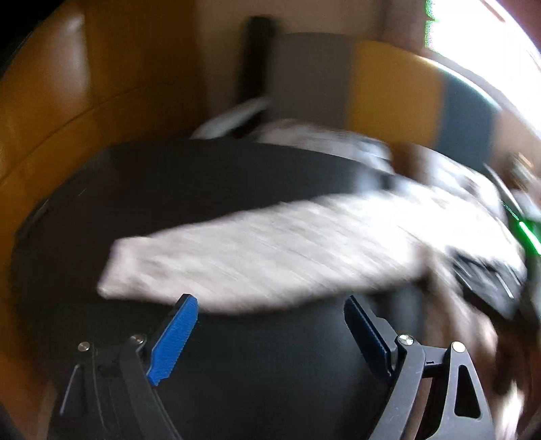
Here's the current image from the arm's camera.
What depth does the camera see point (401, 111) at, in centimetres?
59.3 cm
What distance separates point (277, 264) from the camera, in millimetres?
196 mm
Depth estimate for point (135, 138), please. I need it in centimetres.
75.2 cm
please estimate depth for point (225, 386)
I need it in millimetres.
136 mm
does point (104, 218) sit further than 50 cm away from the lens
no
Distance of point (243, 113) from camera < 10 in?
no
